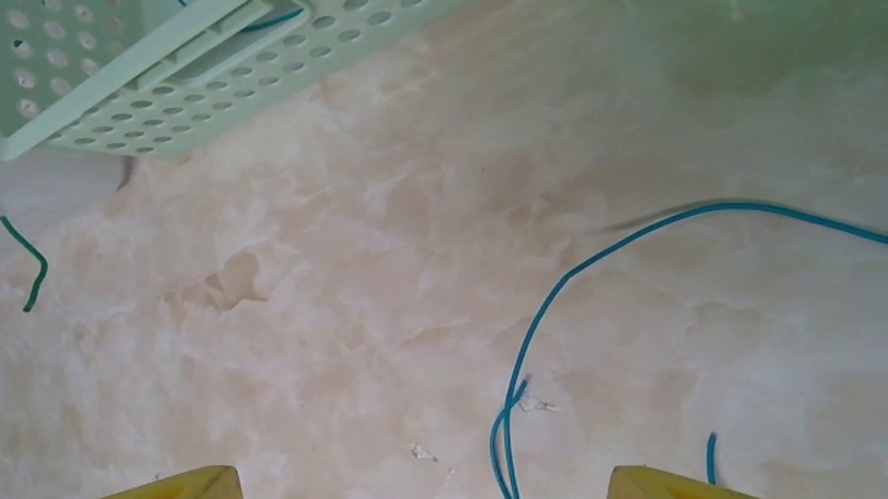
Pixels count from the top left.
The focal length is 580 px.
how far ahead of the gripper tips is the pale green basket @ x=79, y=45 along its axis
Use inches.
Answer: 9.3
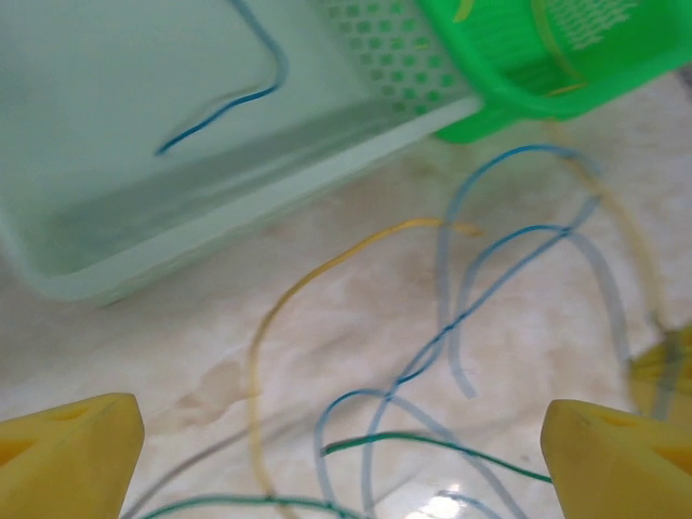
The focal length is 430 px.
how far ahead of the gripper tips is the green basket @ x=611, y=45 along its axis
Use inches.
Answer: 14.2
